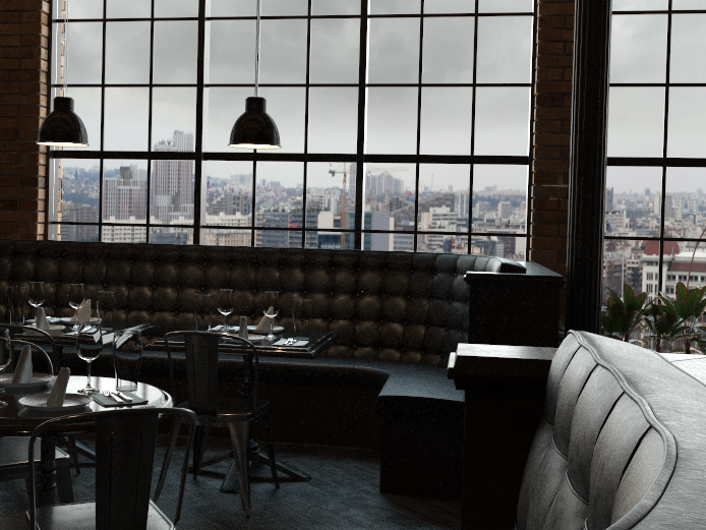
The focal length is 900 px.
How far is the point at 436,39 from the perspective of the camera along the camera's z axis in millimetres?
6563

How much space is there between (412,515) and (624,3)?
400 centimetres

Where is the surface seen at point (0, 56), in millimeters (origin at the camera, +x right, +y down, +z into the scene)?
(-2706, -1601, 6784)

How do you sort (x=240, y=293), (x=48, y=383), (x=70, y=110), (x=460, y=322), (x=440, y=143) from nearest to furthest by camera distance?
(x=48, y=383), (x=70, y=110), (x=460, y=322), (x=240, y=293), (x=440, y=143)

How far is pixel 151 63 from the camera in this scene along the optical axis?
6.83 m

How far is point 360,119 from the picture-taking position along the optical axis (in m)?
6.57

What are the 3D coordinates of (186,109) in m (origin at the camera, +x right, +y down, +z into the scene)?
(-1.27, -1.19, 6.82)

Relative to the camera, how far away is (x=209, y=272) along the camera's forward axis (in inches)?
246

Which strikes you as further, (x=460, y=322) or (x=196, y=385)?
(x=460, y=322)

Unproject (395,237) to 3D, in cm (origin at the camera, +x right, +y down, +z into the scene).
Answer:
(31, -20, 666)

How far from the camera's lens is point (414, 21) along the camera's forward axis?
658 centimetres

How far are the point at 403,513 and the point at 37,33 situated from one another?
15.2 ft

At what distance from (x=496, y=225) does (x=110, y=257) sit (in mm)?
2782

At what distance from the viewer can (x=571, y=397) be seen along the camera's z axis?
115 cm

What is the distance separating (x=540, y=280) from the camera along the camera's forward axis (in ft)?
14.3

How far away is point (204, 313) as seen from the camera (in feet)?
16.2

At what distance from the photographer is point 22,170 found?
22.3ft

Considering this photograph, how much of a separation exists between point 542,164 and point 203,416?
3201 mm

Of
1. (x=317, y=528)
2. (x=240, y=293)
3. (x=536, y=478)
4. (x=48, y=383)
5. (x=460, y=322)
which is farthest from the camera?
(x=240, y=293)

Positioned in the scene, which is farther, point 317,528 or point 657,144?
point 657,144

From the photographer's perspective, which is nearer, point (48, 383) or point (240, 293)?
point (48, 383)

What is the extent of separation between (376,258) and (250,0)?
2.25m

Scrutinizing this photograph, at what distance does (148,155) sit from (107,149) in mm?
343
